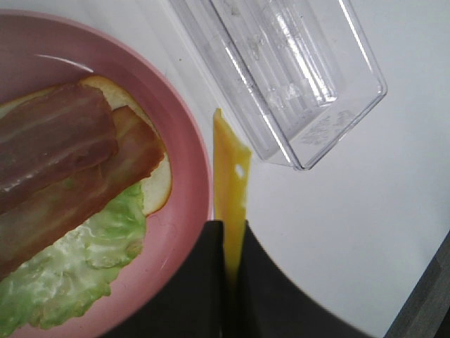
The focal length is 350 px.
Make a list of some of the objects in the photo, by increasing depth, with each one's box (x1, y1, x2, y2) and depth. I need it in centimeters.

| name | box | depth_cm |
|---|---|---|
| bacon strip | [0, 84, 117, 213] | 19.0 |
| bacon strip | [0, 107, 165, 280] | 19.3 |
| green lettuce leaf | [0, 183, 146, 337] | 19.8 |
| pink bowl | [0, 11, 212, 338] | 20.9 |
| bread slice | [0, 75, 172, 215] | 22.8 |
| clear plastic container | [171, 0, 387, 170] | 33.4 |

